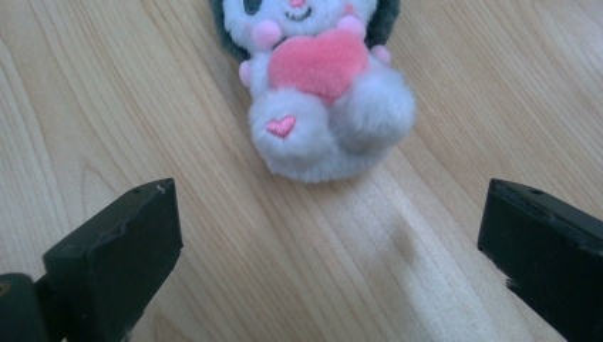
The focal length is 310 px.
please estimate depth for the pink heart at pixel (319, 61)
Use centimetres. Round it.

Approx. 9 cm

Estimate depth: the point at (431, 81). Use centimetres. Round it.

Approx. 15 cm

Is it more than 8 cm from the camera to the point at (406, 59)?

Yes

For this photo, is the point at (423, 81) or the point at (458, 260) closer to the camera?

The point at (458, 260)

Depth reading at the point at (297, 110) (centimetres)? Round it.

Approx. 9 cm

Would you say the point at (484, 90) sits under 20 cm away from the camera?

Yes

